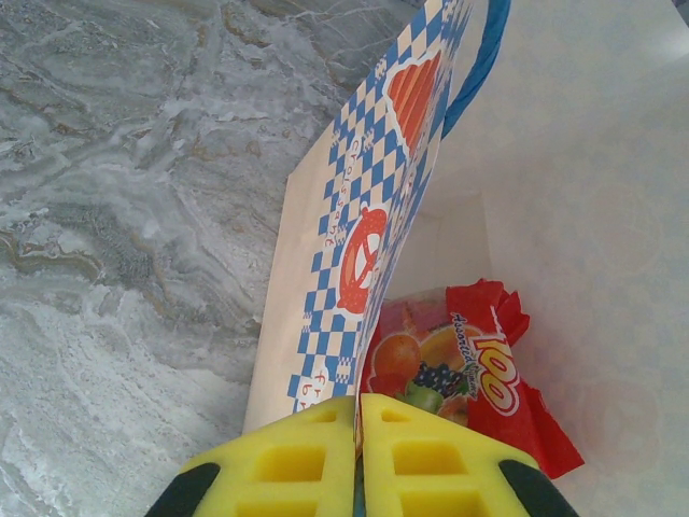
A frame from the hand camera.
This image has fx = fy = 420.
- the spot at pixel (14, 351) depth estimate (centimetres): 27.9
- the spot at pixel (338, 100) depth estimate (centimetres): 40.7
- the spot at pixel (256, 464) depth estimate (centimetres): 6.5
- the spot at pixel (36, 97) depth estimate (centimetres): 31.7
- the spot at pixel (421, 467) depth estimate (centimetres): 7.2
- the spot at pixel (384, 459) depth estimate (centimetres): 6.4
- measured distance the spot at pixel (422, 394) to the spot at pixel (421, 467) (centimetres): 20.7
- the spot at pixel (422, 394) distance from lens (centimetres): 27.0
